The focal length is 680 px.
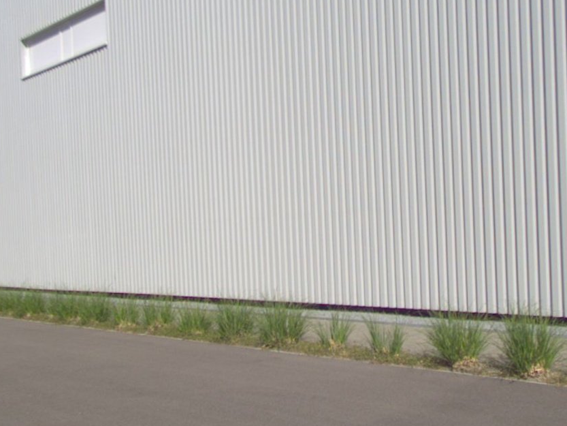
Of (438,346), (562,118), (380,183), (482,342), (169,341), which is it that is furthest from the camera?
(380,183)

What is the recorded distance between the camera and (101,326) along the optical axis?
11172mm

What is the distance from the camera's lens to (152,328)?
1003 cm

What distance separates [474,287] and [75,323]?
6818 mm

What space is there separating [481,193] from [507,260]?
35.9 inches

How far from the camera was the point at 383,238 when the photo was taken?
1009cm

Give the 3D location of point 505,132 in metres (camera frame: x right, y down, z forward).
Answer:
(2.87, -1.00, 8.69)

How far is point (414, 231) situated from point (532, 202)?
181 cm

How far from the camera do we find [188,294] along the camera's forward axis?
1342 centimetres

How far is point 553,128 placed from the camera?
8.25 meters

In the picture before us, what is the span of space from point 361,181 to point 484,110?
7.39 feet

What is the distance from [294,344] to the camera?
26.8 feet

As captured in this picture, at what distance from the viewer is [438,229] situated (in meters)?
9.49

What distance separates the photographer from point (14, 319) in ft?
43.1

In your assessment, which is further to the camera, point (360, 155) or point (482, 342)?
point (360, 155)

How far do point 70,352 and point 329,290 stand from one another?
4.00m

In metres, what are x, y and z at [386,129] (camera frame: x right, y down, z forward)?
(1.54, -1.19, 10.06)

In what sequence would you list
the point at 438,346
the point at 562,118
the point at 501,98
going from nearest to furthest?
1. the point at 438,346
2. the point at 562,118
3. the point at 501,98

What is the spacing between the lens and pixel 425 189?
31.5 feet

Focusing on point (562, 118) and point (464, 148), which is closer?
point (562, 118)

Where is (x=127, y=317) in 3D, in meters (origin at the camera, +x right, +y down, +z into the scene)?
(-2.44, 1.60, 10.76)

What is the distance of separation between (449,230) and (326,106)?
2949 mm

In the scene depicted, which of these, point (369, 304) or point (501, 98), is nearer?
point (501, 98)
